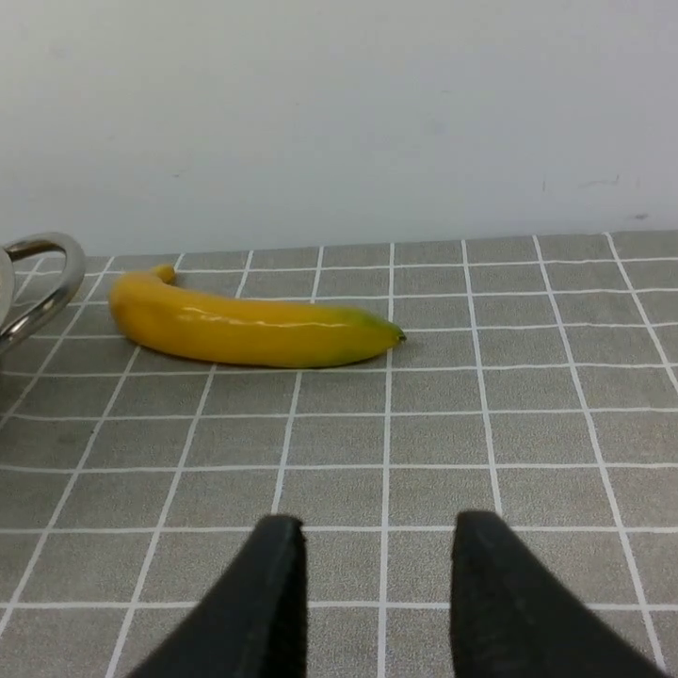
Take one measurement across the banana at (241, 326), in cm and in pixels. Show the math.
Actual span ≈ 16.0 cm
Edges: (109, 296), (373, 356)
Span in the image = √((373 - 109)² + (356 - 296)²) = 271 px
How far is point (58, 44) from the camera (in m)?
0.523
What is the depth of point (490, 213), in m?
0.580
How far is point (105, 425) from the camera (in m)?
0.426
